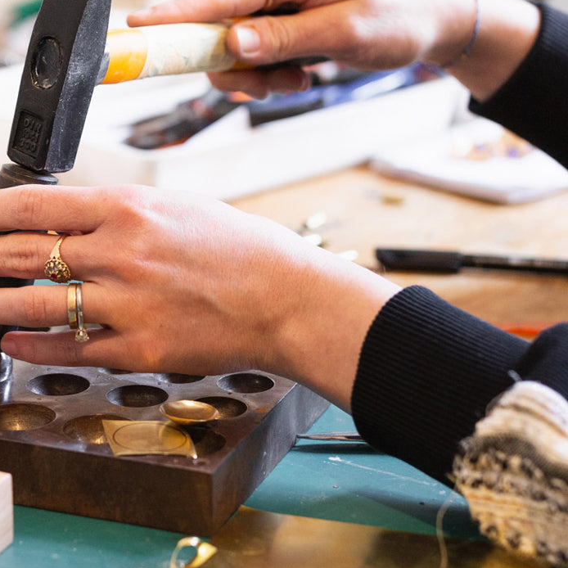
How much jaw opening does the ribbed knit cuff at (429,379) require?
~6 centimetres.
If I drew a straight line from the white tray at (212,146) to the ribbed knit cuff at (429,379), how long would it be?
~35 centimetres.
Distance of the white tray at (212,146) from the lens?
~96 centimetres.
